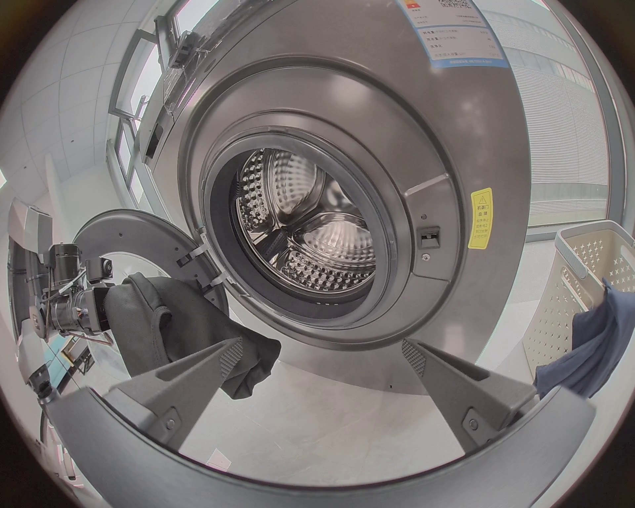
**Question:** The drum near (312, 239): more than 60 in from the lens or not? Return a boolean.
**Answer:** False

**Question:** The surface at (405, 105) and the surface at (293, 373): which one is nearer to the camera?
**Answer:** The surface at (405, 105)

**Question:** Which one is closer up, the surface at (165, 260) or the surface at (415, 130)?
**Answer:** The surface at (415, 130)

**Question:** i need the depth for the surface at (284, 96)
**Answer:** 4.9 in

